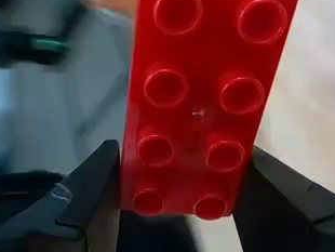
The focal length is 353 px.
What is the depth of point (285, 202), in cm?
6.9
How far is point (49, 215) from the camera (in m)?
0.062
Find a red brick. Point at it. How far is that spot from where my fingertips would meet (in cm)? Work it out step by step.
Where the fingertips would meet: at (182, 157), depth ~ 10.9 cm
Red brick: at (203, 83), depth ~ 7.6 cm
Ahead = object depth - fingertip depth = 7.6 - 10.9 = -3.3 cm
Right of the fingertips ~ 0.2 cm
Down from the fingertips ~ -2.1 cm
Distance = sqrt(ahead**2 + right**2 + down**2) = sqrt((-3.3)**2 + 0.2**2 + (-2.1)**2) = 3.9 cm
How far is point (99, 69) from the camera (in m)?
2.386
